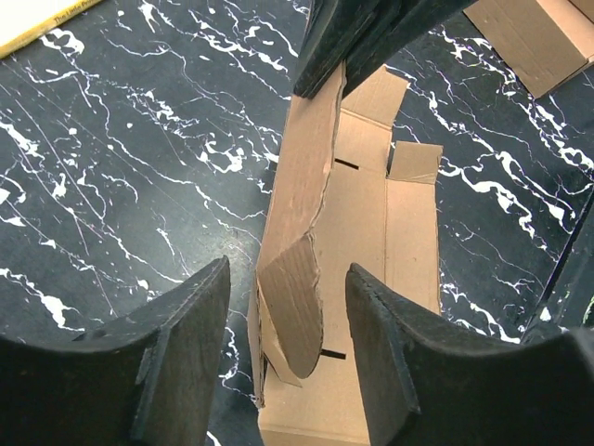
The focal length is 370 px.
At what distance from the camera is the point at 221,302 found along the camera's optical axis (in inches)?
5.38

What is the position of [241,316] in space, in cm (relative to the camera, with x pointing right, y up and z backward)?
(-4.1, -7.6, -30.6)

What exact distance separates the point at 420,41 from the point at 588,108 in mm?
218

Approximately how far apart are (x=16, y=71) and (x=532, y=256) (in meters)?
0.527

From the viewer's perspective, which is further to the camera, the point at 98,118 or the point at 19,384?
the point at 98,118

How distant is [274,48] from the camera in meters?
0.379

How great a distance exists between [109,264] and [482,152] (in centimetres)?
38.2

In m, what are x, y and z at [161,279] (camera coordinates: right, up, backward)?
(-0.107, -0.045, -0.304)

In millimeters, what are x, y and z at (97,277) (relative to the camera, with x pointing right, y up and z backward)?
(-157, -42, -296)

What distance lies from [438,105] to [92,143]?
0.351m

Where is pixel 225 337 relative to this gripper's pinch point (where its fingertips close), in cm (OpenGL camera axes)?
(-5.2, -7.4, -15.0)

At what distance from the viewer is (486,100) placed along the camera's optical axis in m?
0.406

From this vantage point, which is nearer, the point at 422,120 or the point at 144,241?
the point at 144,241

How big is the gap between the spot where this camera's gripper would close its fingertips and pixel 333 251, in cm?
17.0

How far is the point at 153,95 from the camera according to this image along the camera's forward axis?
0.344m

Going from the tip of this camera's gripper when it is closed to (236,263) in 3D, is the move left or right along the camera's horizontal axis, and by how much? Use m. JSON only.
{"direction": "left", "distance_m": 0.045}

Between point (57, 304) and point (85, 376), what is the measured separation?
0.945 ft

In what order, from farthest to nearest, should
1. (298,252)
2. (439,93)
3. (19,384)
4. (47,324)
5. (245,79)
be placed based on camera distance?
(439,93) > (245,79) > (47,324) > (298,252) > (19,384)

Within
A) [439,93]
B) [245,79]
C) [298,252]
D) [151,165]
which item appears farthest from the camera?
[439,93]

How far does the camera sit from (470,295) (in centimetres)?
34.3

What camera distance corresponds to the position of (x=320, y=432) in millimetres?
252

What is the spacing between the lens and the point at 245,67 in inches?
14.48

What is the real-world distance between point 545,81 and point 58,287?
528 millimetres

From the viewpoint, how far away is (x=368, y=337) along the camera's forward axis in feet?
0.354

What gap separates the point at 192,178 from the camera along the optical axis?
33.0cm

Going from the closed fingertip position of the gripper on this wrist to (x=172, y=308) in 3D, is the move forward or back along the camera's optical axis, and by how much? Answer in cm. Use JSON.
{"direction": "back", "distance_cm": 5.6}

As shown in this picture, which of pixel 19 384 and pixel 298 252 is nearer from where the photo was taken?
pixel 19 384
